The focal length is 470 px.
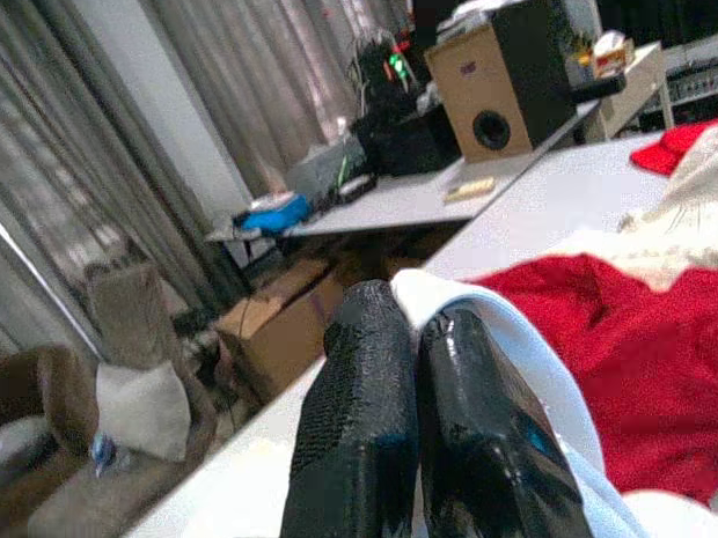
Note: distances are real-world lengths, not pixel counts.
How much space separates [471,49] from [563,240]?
2.063ft

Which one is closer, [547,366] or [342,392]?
[342,392]

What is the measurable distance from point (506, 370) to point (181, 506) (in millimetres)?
601

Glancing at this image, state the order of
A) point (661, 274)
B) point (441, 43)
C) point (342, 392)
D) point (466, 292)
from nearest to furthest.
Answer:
point (342, 392)
point (466, 292)
point (661, 274)
point (441, 43)

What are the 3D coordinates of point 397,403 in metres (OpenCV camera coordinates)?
(0.005, 0.018, 0.061)

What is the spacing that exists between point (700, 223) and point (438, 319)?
617 mm

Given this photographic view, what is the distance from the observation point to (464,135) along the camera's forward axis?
126.7 centimetres

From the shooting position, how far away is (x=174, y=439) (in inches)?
46.37

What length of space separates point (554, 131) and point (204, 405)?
1.174 meters

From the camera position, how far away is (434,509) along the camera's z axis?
0.063 meters

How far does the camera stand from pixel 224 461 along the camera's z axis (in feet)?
1.961

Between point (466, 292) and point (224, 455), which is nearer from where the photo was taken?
point (466, 292)

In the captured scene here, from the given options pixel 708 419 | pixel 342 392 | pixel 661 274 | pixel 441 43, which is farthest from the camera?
pixel 441 43

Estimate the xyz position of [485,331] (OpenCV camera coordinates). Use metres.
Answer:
(0.021, 0.010, 0.077)

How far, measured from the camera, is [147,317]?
4.067 feet

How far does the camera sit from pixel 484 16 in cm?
107.9

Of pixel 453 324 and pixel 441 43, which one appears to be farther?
pixel 441 43

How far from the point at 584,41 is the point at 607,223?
948 mm

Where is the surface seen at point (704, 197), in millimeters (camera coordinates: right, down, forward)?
(428, -89, 570)

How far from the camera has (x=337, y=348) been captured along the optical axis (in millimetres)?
72

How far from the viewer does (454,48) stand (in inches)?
45.14

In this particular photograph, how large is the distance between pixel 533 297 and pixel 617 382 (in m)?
0.216

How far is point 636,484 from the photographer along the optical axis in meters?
0.348
